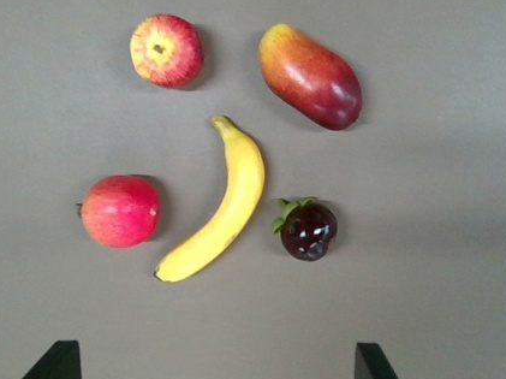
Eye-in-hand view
Estimate where the banana is relative to the camera in 3D, returning x, y, z in centimeters with axes x right, y down, z forward.

(-2.3, 1.8, 48.5)

If the camera's axes are x right, y down, z forward, what are the coordinates of the apple relative to the camera, in centimeters?

(-7.5, -13.0, 43.5)

